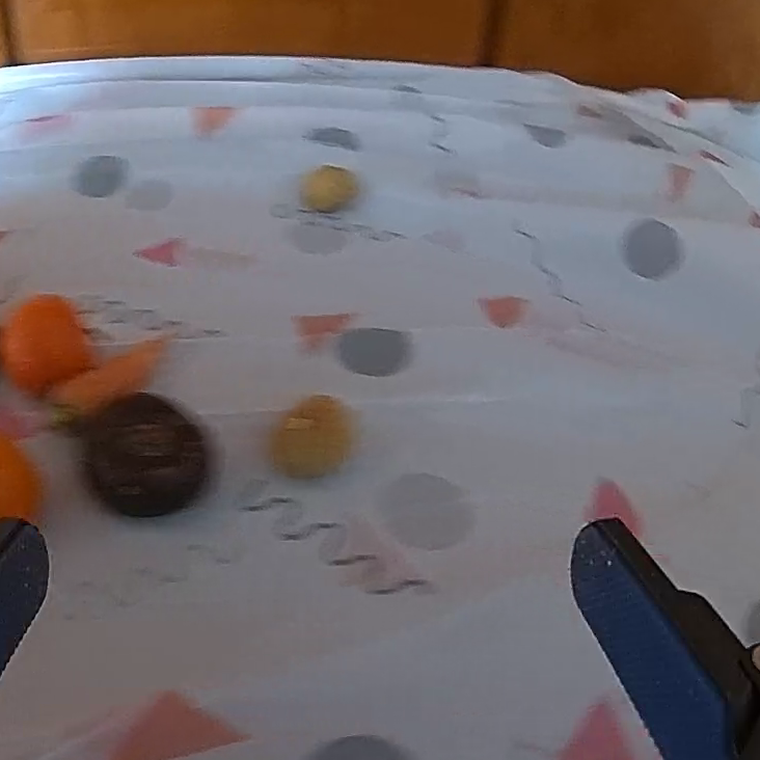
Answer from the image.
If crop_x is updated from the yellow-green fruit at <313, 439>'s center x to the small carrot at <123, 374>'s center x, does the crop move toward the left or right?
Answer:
Left.
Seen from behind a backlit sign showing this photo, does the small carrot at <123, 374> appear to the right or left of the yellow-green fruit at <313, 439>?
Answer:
Right.
